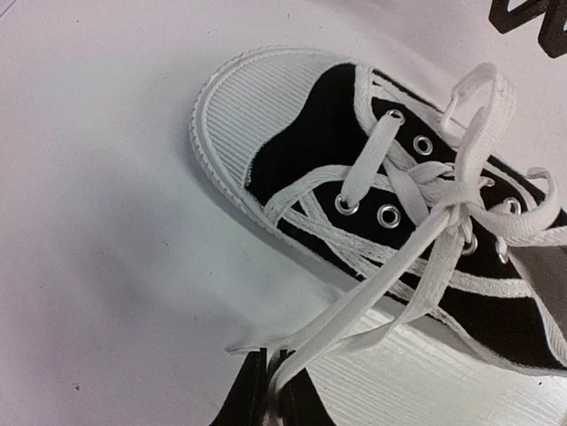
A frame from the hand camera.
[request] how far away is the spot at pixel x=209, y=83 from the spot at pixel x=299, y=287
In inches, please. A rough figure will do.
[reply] 4 in or so.
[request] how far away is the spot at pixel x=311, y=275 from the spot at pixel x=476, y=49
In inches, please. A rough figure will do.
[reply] 9 in or so.
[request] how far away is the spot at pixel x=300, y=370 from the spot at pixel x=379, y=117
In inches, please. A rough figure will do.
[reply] 4 in or so.
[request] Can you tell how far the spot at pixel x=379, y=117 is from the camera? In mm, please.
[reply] The camera is 116 mm from the spot at pixel x=379, y=117.
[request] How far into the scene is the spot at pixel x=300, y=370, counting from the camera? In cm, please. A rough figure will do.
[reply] 8 cm or so.
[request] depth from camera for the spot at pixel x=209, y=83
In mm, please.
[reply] I'd estimate 127 mm.
